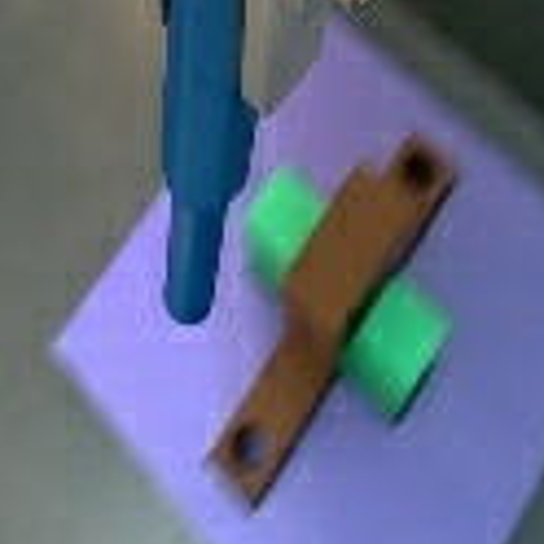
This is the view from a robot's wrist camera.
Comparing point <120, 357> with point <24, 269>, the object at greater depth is point <24, 269>.
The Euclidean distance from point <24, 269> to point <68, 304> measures 38 mm.
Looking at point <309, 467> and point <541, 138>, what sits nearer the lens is point <309, 467>.
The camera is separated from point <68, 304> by 447 mm.
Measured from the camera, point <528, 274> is 389 mm away.
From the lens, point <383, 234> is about 314 mm away.
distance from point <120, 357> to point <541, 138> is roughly 292 mm
